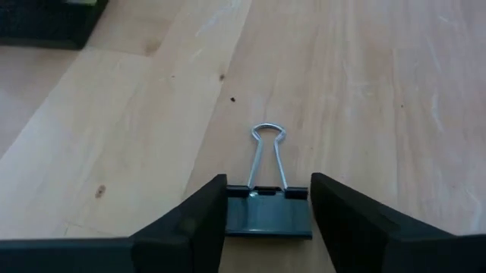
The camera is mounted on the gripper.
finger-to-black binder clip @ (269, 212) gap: 2.3 cm.
